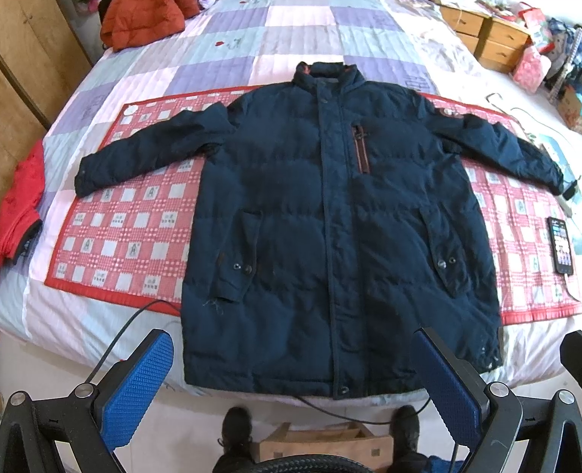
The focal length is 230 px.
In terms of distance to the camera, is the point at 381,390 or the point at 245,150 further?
the point at 245,150

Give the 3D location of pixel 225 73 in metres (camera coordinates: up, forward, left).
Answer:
(0.583, 0.762, 0.233)

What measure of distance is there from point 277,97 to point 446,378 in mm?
720

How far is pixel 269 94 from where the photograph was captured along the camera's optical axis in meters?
0.65

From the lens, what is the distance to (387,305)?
1.388 feet

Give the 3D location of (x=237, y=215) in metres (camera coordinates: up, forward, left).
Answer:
(0.045, 0.531, 0.111)

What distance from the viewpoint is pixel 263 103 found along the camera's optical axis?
2.086 ft

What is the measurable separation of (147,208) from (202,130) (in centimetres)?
24.0

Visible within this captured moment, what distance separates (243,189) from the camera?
1.823 feet

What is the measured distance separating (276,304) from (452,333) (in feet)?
1.10

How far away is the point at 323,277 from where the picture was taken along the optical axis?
1.523ft

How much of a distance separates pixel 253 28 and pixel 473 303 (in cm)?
128.6

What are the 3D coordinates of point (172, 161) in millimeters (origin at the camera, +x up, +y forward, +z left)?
(197, 601, 309)

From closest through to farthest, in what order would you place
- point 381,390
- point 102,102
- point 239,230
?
point 381,390 < point 239,230 < point 102,102

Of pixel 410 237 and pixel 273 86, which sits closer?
pixel 410 237

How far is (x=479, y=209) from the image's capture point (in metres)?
0.48

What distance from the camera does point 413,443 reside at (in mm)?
549

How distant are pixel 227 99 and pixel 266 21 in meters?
0.63

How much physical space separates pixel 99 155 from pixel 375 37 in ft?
3.68

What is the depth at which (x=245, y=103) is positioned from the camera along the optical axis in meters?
0.64

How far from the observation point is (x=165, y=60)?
32.65 inches

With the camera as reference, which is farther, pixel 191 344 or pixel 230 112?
pixel 230 112

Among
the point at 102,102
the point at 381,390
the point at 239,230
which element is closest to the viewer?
the point at 381,390
